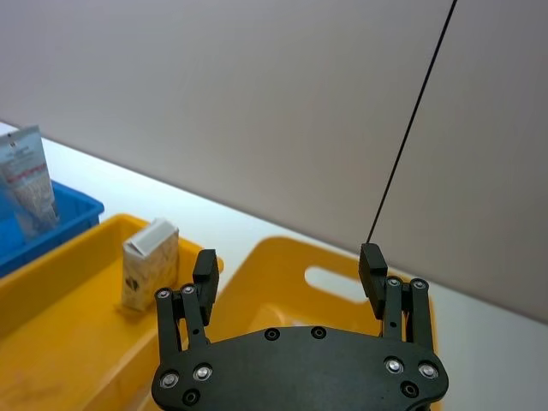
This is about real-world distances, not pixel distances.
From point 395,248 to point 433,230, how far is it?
0.237 ft

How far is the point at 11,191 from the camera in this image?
16.34 inches

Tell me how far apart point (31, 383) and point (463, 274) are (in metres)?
0.590

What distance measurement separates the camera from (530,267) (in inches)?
19.24

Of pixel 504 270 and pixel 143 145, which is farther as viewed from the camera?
pixel 143 145

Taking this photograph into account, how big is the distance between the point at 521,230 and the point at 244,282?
1.293 feet

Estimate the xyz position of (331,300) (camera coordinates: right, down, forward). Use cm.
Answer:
(7.4, 12.7, 44.5)

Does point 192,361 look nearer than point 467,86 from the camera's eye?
Yes

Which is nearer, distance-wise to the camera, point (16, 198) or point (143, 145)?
point (16, 198)

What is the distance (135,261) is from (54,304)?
0.137 metres

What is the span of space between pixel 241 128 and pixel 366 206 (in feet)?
0.798

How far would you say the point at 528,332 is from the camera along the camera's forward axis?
50.9cm

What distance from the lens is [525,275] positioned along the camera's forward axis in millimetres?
498

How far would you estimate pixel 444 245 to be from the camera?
0.528 metres

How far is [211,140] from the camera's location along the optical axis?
59.9cm

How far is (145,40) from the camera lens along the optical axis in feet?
1.801

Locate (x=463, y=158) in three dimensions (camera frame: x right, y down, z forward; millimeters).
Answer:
(254, -62, 451)

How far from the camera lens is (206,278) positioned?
0.163 m

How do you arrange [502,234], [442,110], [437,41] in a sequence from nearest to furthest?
1. [437,41]
2. [442,110]
3. [502,234]

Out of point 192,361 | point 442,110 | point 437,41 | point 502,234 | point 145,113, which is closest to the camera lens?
point 192,361

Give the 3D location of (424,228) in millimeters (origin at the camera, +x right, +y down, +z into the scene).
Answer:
(234, 37, 528)

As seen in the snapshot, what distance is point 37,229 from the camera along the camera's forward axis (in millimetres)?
455

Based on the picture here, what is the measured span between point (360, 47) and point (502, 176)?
0.254m
